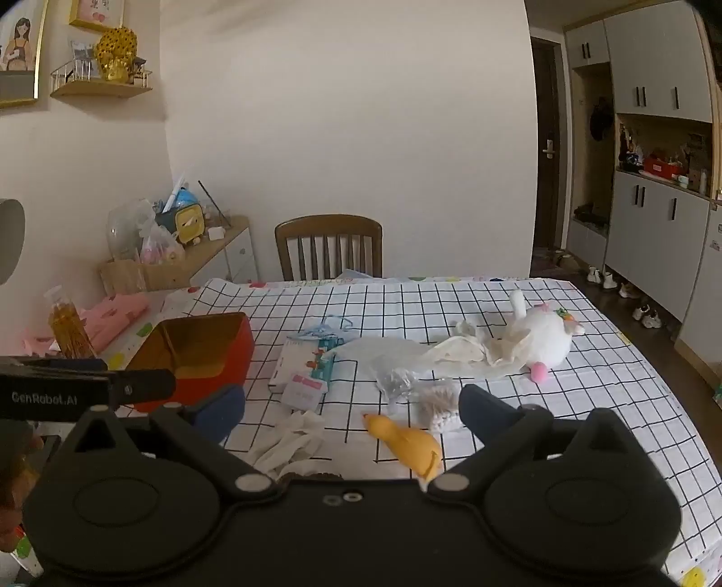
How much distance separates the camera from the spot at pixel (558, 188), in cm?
264.1
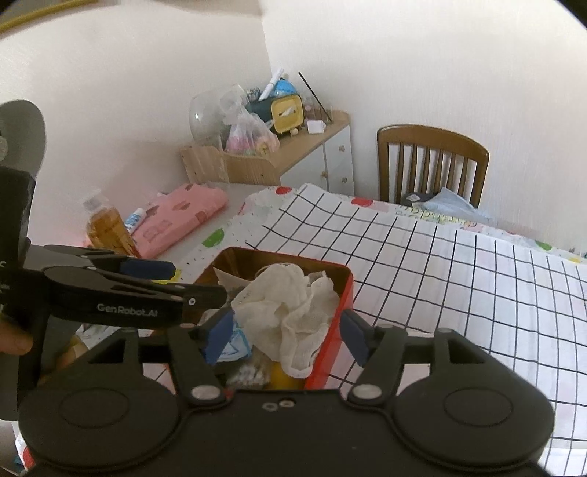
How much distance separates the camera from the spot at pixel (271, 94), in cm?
94.1
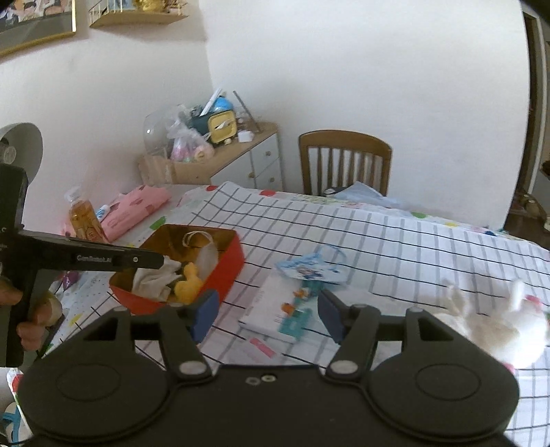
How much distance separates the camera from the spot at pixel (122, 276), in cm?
39.3
